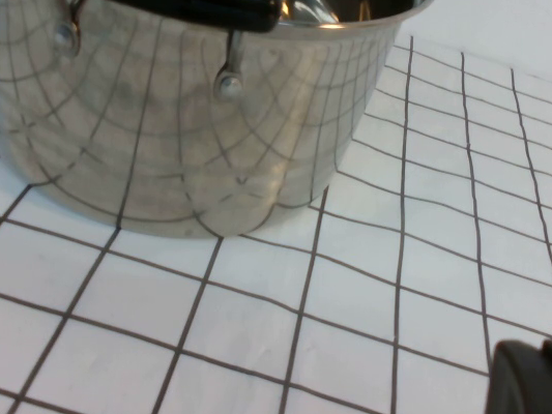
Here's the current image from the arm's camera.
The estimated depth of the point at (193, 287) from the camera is 11.4 in.
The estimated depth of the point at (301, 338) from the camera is 11.2 in.
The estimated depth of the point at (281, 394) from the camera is 10.3 in.
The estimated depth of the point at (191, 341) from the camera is 10.6 in.
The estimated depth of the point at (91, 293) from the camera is 10.7 in.
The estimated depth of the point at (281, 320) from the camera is 11.4 in.
